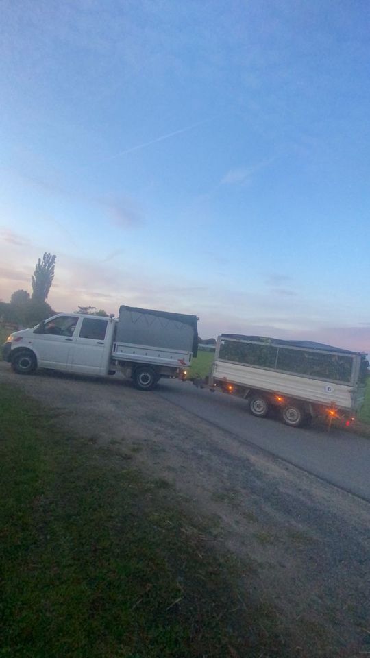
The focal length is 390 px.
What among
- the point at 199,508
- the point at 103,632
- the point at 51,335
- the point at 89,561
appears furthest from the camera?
the point at 51,335

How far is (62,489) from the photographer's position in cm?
438

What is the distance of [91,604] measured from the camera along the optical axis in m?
2.71

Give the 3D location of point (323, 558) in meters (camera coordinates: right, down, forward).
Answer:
(1.40, 2.32, 3.95)

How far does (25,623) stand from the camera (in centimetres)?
246

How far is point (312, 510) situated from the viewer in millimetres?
5051

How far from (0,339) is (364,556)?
78.7 ft

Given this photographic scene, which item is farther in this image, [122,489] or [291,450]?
[291,450]

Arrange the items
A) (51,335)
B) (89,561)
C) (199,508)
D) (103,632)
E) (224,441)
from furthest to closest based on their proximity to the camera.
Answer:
(51,335) → (224,441) → (199,508) → (89,561) → (103,632)

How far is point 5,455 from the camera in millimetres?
5047

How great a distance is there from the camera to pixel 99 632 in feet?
8.21

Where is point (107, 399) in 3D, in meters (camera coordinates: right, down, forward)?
(-2.10, 1.92, 10.57)

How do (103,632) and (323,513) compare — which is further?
(323,513)

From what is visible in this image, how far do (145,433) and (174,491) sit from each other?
2715 mm

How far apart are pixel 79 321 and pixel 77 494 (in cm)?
904

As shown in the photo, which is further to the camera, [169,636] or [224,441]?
[224,441]

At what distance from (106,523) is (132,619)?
122 cm

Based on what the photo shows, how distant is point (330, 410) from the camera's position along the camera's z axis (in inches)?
403

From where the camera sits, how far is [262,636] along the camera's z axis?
274 centimetres

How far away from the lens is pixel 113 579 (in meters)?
3.00

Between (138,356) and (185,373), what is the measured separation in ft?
5.59

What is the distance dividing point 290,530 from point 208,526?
99cm

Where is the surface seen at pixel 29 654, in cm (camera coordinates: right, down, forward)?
(-90, 189, 227)
